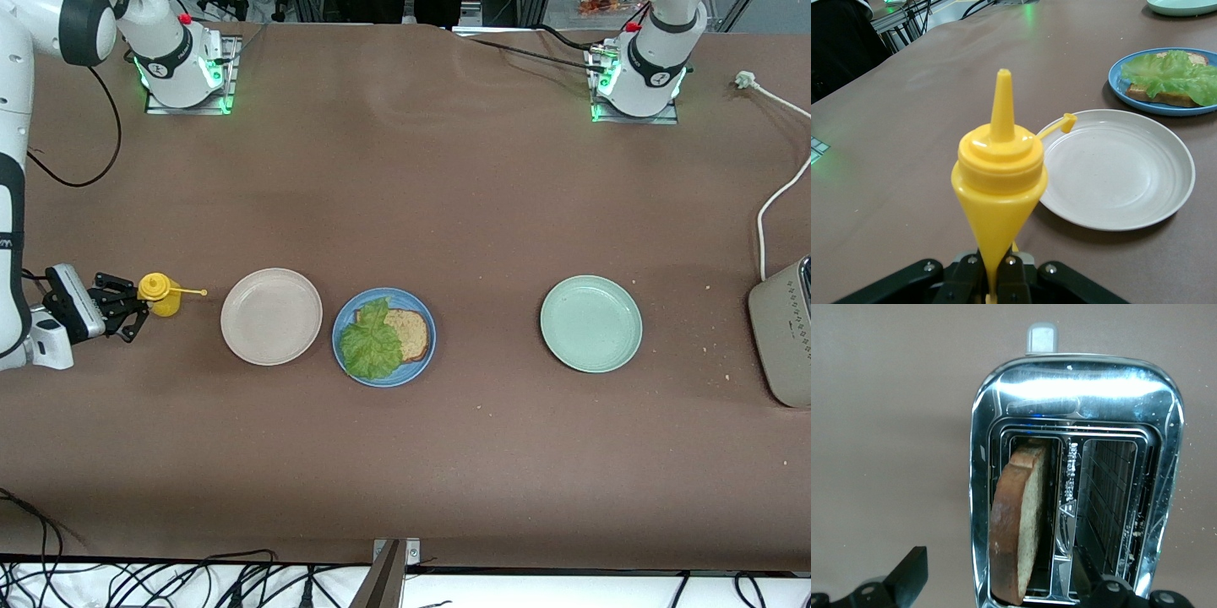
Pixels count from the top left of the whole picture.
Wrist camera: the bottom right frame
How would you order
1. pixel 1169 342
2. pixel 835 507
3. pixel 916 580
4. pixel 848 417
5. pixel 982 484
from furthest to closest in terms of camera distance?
pixel 835 507
pixel 848 417
pixel 1169 342
pixel 982 484
pixel 916 580

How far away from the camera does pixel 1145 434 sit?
166 millimetres

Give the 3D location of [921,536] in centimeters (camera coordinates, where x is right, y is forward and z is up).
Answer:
(-16.0, 41.4, -13.2)

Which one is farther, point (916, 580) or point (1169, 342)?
point (1169, 342)

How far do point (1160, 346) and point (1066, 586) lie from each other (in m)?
0.31

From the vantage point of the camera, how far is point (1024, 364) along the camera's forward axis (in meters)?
0.16

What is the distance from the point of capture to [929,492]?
391 mm

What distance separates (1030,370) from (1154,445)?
0.10 meters

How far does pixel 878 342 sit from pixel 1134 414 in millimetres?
346

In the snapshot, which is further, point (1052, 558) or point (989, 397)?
point (1052, 558)

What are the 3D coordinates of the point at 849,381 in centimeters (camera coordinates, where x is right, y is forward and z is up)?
(-24.3, 35.3, 11.3)

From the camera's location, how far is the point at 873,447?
1.240 feet

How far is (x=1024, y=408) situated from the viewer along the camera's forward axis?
167 millimetres

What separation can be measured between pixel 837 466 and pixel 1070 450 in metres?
0.39

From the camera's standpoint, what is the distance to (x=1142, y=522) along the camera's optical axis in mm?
183

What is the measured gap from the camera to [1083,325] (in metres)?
0.31

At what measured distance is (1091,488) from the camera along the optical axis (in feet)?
0.96

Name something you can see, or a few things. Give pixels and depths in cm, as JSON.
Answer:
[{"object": "bread slice", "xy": [1017, 522], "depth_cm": 14.5}, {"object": "toaster", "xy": [1074, 390], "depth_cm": 16.1}]
